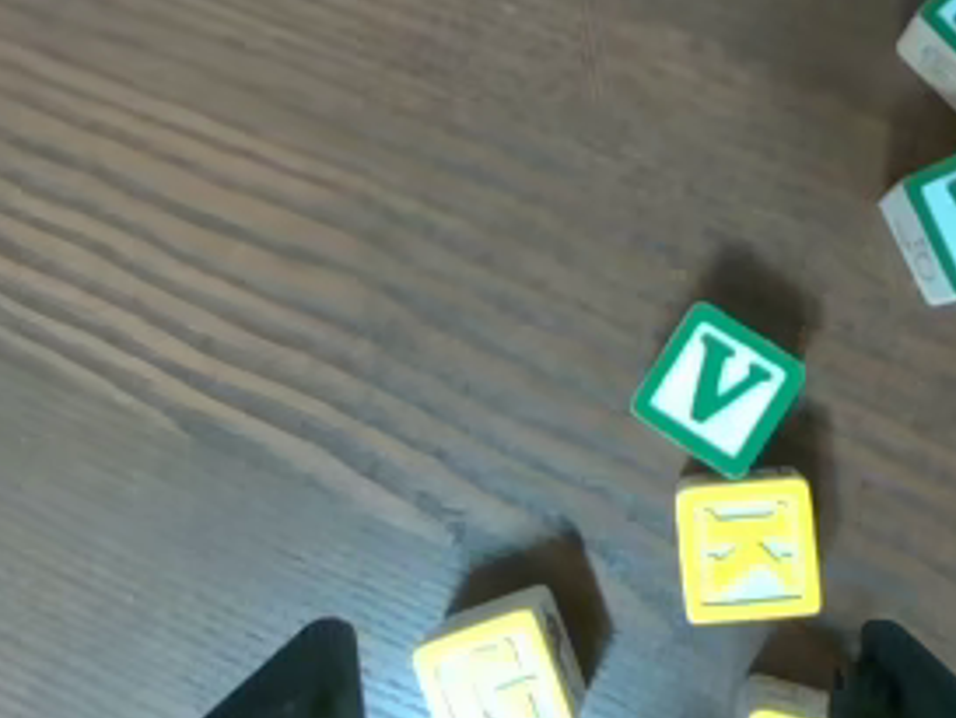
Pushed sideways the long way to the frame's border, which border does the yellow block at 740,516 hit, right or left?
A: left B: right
A
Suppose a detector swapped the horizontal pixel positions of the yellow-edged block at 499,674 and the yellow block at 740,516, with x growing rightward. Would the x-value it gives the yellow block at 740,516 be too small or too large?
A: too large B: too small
B
